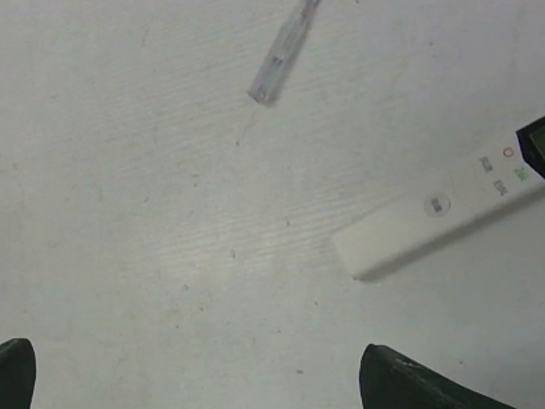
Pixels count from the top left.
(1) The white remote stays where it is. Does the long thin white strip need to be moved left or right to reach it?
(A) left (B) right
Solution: B
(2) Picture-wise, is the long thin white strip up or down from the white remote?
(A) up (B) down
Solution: A
